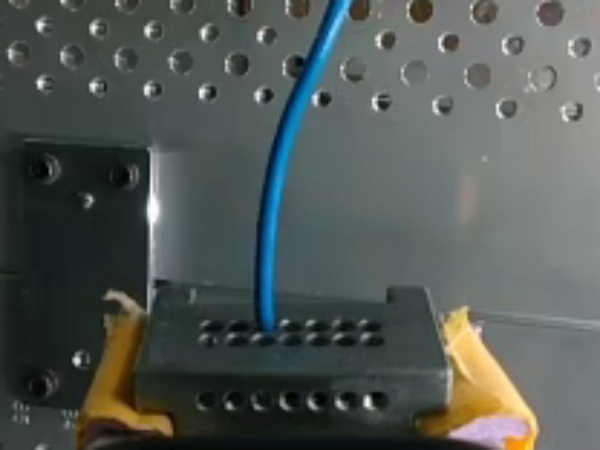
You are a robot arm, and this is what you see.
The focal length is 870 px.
Prompt: The spot at pixel (142, 223) — depth?
A: 17.5 cm
B: 30.5 cm
Response: B

Prompt: Tell me how far into the scene the spot at pixel (44, 229) sits, measured from the camera.
A: 16.5 cm
B: 31.2 cm
Response: B

Prompt: the depth at the spot at pixel (396, 263)?
A: 65.1 cm
B: 29.6 cm
C: 142.9 cm
Response: B

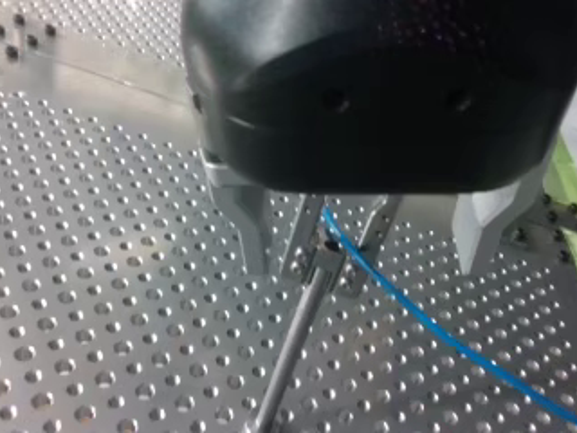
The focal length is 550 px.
Prompt: The spot at pixel (457, 350) — depth?
A: 15.8 cm
B: 72.5 cm
C: 155.1 cm
D: 33.8 cm
Response: D

Prompt: Tell me how far into the scene the spot at pixel (154, 354) sits, measured from the camera.
A: 28.9 cm
B: 13.7 cm
Response: A

Prompt: the depth at the spot at pixel (107, 340)?
A: 28.9 cm
B: 63.5 cm
Response: A

